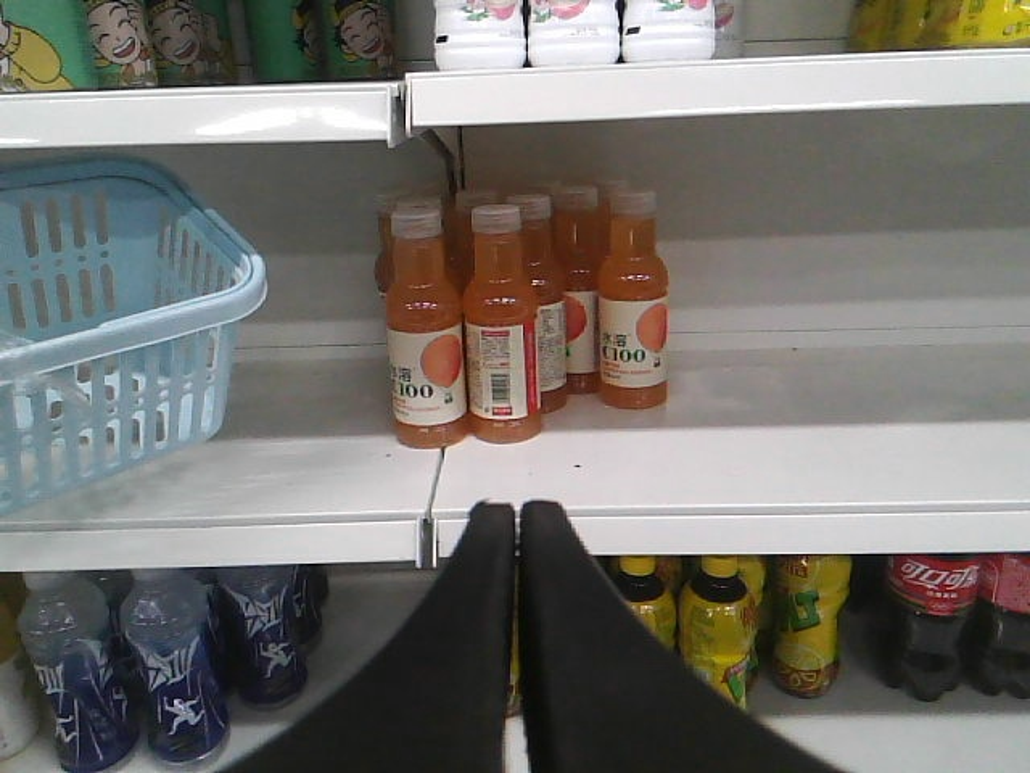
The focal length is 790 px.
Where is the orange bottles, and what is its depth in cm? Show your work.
Location: (504, 322)
Edge pixels: (494, 205), (506, 441)
Size in pixels = √((506 - 494)² + (441 - 205)²) = 236 px
True size ≈ 19.7 cm
Depth = focal length × true size / size in pixels = 790 × 19.7 / 236 = 65.9 cm
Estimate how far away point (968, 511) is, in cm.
56.2
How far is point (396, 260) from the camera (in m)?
0.64
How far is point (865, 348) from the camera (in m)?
0.86
